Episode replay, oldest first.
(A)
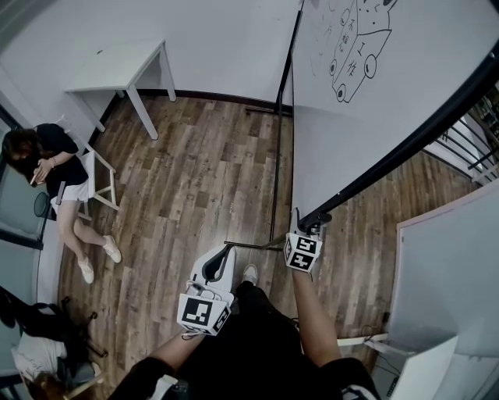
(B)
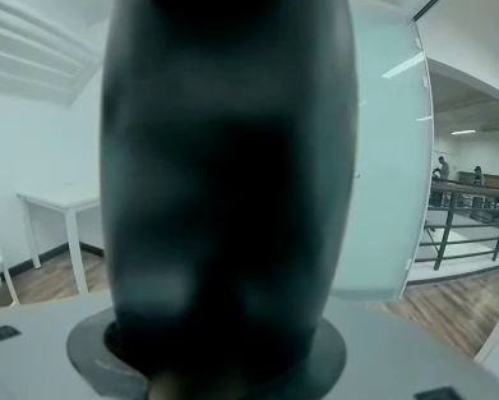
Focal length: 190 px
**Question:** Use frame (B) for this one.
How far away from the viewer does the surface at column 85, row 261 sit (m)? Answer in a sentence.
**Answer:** The photo places the surface at column 85, row 261 at a depth of 1.48 metres.

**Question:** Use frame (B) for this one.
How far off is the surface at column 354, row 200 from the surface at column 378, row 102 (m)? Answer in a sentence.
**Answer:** Measured in 3D, the distance from the surface at column 378, row 102 to the surface at column 354, row 200 is 0.69 metres.

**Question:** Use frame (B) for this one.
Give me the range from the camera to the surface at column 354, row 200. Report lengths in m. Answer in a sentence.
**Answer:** The depth of the surface at column 354, row 200 is 1.33 metres.

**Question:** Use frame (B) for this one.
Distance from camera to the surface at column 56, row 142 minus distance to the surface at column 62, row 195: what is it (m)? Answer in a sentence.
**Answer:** The depth of the surface at column 56, row 142 exceeds that of the surface at column 62, row 195 by 0.18 metres.

